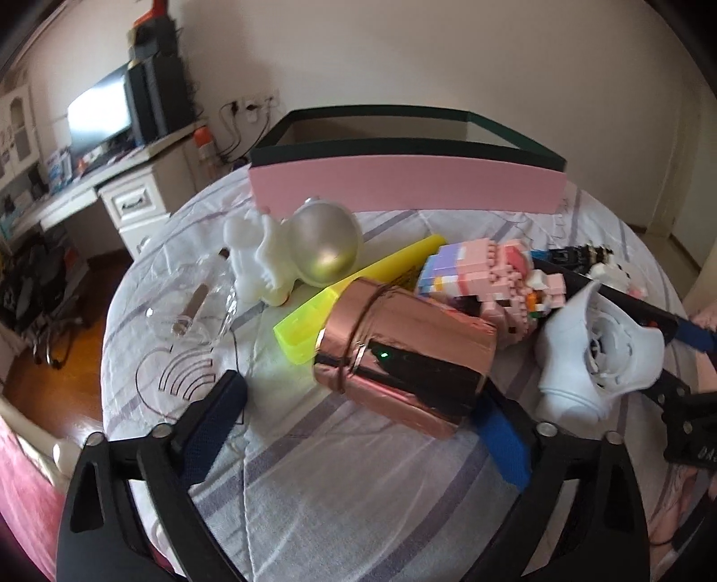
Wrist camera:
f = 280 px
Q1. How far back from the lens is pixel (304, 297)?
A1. 14.2 centimeters

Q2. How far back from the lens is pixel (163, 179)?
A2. 74.2 centimeters

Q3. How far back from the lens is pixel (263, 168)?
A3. 17.7 centimeters

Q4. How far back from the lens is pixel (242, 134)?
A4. 109.0 centimeters

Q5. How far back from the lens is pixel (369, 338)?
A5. 8.0 centimeters

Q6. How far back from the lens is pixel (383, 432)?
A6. 9.2 centimeters

